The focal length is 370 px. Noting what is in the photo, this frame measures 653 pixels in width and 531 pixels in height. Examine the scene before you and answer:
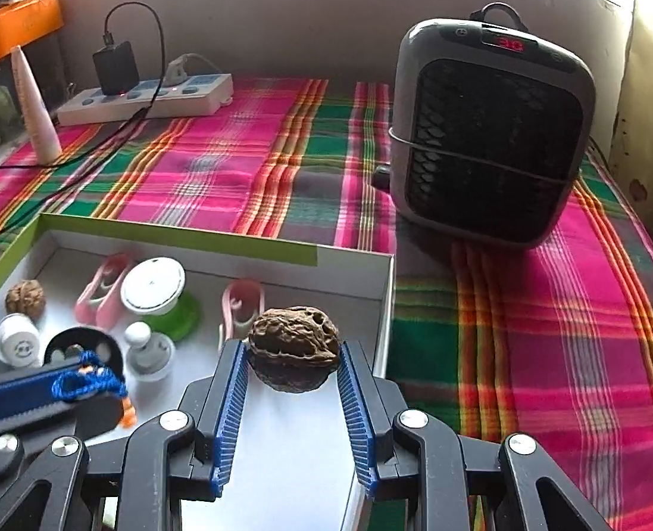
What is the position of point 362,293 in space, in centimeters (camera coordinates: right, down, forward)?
(1.9, 1.5, 19.5)

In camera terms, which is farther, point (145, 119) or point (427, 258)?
point (145, 119)

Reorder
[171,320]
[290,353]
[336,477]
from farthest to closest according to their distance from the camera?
[171,320], [336,477], [290,353]

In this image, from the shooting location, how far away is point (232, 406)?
0.289 ft

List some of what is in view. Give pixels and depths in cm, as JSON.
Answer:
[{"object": "small space heater", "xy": [491, 133], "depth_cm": 17.2}, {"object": "plaid tablecloth", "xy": [559, 335], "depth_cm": 18.3}]

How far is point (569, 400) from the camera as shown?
156 millimetres

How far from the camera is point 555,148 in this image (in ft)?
0.531

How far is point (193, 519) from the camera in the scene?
0.392ft

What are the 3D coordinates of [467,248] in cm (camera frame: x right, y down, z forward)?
(9.2, -1.0, 22.7)

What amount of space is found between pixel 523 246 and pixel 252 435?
192 mm

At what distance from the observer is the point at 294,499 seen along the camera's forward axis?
0.129 meters

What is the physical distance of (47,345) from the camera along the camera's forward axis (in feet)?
0.474

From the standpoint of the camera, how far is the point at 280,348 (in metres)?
0.109

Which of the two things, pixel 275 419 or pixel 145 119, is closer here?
pixel 275 419

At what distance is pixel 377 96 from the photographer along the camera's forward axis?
1.315ft

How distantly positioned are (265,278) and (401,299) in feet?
0.251

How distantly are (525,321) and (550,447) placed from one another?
7.6cm

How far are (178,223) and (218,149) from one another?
105 millimetres
